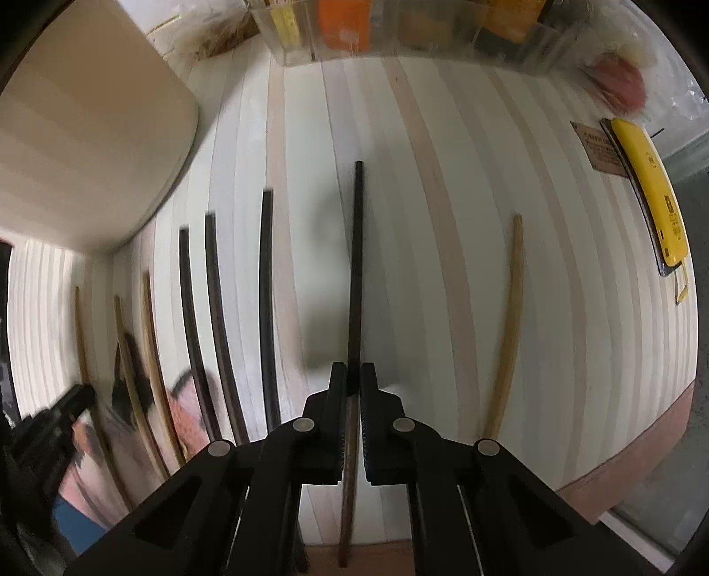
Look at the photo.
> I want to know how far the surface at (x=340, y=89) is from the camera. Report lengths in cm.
about 14.8 centimetres
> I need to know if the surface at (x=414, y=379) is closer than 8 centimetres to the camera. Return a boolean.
false
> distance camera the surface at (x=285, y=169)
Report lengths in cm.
about 14.5 centimetres
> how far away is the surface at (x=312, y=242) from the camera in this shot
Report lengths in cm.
about 14.1 centimetres
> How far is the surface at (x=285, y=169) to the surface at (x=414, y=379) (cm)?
about 13.8 centimetres
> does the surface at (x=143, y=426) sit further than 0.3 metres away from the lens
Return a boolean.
false
